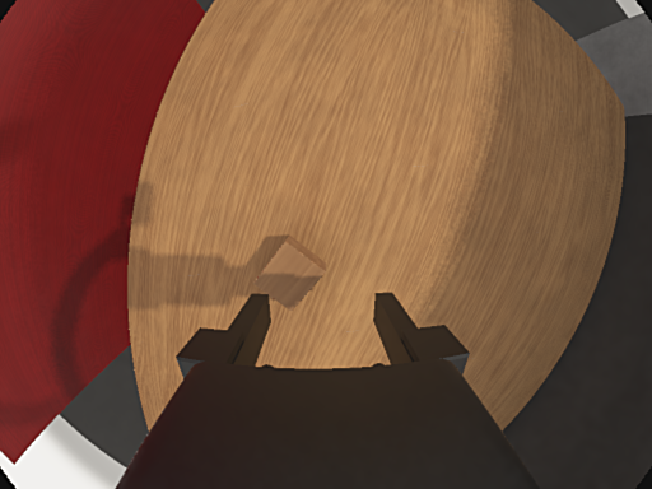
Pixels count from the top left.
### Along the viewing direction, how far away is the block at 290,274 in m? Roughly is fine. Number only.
0.19

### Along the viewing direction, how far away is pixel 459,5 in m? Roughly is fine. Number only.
0.15

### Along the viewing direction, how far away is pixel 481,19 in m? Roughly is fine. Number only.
0.15

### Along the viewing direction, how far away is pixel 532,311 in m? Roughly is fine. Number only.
0.23

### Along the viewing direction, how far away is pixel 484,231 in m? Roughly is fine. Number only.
0.21

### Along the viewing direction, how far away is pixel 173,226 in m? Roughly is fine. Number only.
0.21

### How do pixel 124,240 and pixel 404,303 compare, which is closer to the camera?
pixel 404,303

